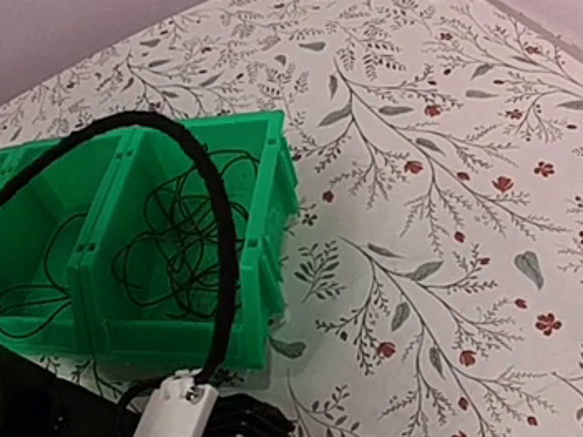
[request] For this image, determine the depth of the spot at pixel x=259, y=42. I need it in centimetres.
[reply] roughly 63.2cm
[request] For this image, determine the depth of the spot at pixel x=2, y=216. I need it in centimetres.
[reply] roughly 42.3cm
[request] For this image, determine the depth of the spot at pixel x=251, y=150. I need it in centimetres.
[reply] roughly 42.8cm
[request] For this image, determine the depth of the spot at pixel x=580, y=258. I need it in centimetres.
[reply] roughly 36.8cm
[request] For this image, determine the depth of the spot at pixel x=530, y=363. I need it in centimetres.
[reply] roughly 32.8cm
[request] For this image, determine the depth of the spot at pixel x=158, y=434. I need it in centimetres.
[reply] roughly 20.8cm
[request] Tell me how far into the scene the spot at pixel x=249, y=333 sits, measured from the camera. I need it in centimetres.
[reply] roughly 33.3cm
